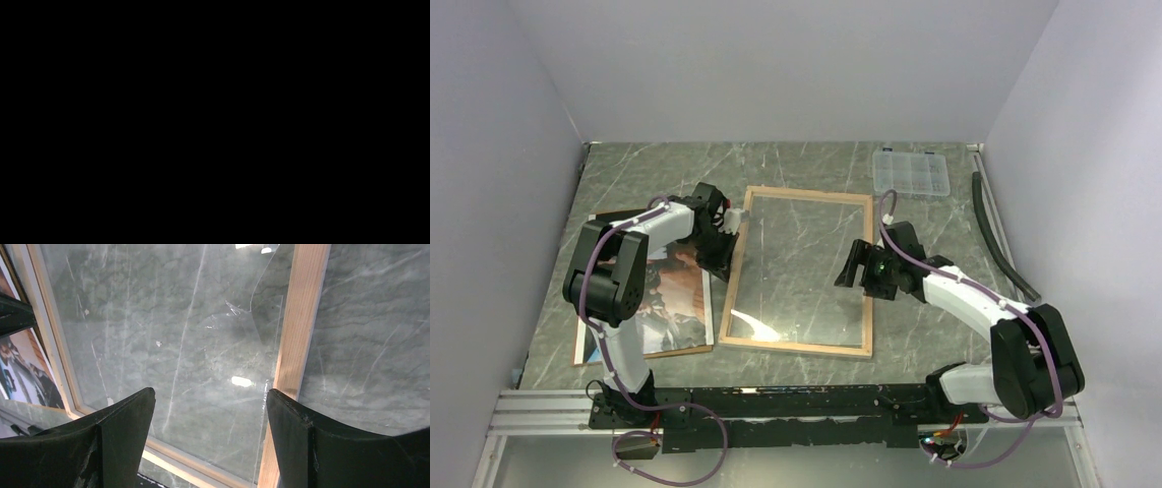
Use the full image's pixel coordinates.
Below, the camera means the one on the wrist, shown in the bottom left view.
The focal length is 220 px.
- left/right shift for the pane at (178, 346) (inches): left by 1.3
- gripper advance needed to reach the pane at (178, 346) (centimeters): 7.1
